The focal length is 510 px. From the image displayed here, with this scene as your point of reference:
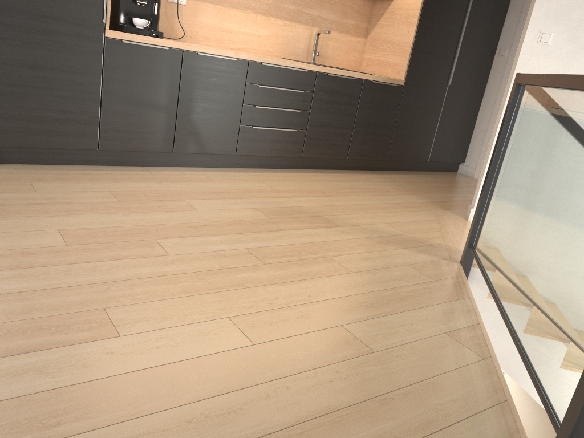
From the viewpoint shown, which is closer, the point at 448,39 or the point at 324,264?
the point at 324,264

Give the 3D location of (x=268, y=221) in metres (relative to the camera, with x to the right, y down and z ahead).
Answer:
(-0.13, 0.01, 2.83)

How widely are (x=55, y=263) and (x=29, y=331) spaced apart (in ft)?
1.56

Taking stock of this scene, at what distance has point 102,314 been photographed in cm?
165

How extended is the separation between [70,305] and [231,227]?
3.53ft

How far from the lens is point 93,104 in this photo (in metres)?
3.11

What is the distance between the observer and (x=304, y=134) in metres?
4.11

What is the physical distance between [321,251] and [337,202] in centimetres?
100

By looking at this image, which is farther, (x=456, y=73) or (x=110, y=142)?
(x=456, y=73)

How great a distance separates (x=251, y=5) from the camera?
4091 millimetres

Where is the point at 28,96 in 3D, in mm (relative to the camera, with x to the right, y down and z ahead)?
(-1508, -701, 2899)

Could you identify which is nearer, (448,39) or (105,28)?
(105,28)

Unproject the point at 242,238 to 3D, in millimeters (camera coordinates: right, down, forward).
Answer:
(-249, 95, 2521)

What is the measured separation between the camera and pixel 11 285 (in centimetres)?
172

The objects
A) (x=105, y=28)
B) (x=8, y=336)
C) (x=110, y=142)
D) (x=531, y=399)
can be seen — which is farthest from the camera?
(x=531, y=399)

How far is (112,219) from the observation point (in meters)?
2.45

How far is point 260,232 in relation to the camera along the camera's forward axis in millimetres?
2635

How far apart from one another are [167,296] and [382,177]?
3.04m

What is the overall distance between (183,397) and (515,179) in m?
1.62

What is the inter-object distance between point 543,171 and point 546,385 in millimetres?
790

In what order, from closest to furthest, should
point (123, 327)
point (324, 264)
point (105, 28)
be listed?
point (123, 327), point (324, 264), point (105, 28)

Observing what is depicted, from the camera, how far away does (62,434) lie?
116 centimetres

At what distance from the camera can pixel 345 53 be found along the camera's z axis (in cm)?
479
